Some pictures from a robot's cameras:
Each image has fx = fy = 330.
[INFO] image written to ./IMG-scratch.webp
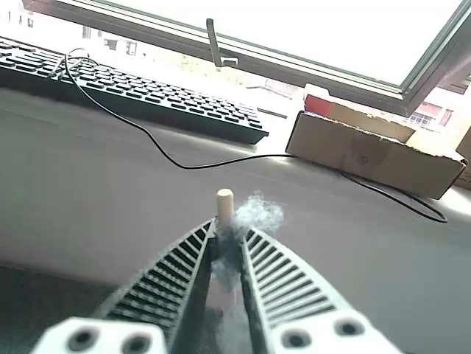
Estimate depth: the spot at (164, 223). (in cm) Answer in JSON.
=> {"answer_cm": 45.4}
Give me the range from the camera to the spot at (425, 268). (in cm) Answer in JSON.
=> {"answer_cm": 46.1}
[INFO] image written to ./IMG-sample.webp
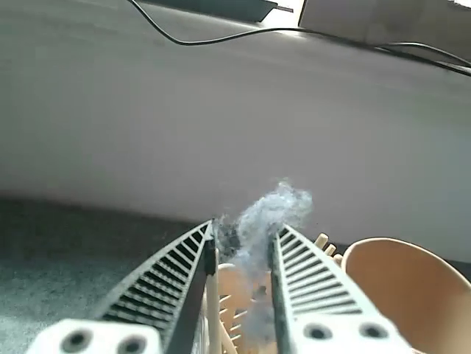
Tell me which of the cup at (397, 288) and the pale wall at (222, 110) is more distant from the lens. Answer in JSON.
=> {"answer": "pale wall"}
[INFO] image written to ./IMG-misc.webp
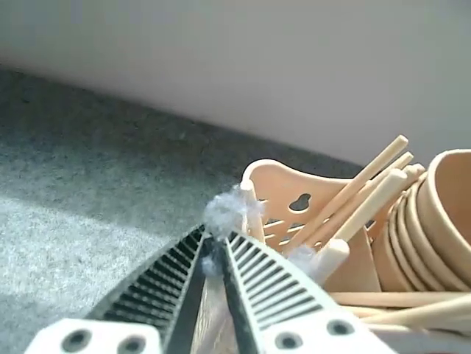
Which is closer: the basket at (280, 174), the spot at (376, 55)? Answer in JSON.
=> {"answer": "basket at (280, 174)"}
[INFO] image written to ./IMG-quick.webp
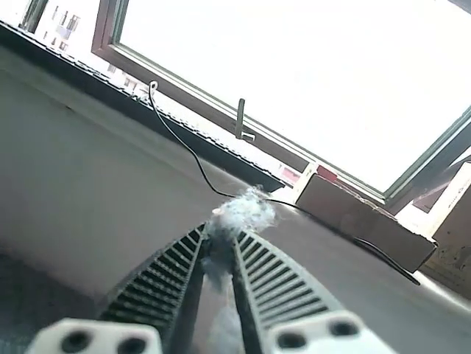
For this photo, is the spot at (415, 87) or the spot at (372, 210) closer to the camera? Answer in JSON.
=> {"answer": "spot at (372, 210)"}
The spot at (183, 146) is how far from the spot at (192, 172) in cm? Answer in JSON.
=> {"answer_cm": 3.6}
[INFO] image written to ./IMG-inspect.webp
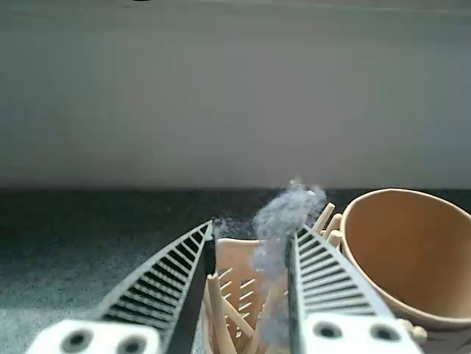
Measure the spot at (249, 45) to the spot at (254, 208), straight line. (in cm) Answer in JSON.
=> {"answer_cm": 20.2}
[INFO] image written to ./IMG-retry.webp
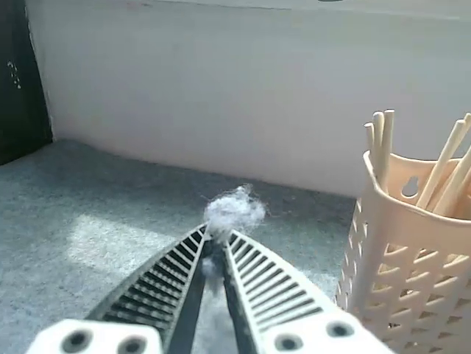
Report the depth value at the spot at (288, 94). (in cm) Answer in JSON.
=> {"answer_cm": 45.7}
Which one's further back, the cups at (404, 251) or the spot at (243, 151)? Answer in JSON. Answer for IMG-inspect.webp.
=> {"answer": "spot at (243, 151)"}
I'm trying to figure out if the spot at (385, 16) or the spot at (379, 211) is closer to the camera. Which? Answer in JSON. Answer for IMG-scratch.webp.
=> {"answer": "spot at (379, 211)"}
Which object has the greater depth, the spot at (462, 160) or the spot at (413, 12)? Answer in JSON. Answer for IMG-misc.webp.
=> {"answer": "spot at (413, 12)"}
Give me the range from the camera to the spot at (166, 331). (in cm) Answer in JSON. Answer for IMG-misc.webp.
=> {"answer_cm": 8.1}
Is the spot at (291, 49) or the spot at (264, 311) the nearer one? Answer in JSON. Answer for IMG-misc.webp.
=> {"answer": "spot at (264, 311)"}
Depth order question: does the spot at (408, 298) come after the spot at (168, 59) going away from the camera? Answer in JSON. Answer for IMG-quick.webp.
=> {"answer": false}
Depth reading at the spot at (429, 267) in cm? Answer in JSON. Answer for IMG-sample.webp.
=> {"answer_cm": 20.1}
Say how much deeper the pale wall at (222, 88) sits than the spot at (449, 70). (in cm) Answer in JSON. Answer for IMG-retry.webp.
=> {"answer_cm": 9.6}
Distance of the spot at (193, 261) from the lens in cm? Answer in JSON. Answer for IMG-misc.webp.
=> {"answer_cm": 10.8}
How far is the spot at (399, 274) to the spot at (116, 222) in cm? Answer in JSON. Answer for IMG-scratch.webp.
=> {"answer_cm": 40.1}
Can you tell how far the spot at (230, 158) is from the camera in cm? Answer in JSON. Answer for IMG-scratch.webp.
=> {"answer_cm": 36.0}
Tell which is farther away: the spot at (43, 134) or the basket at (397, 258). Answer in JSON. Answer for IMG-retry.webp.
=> {"answer": "spot at (43, 134)"}
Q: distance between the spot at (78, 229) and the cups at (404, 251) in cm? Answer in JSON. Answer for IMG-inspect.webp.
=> {"answer_cm": 35.8}
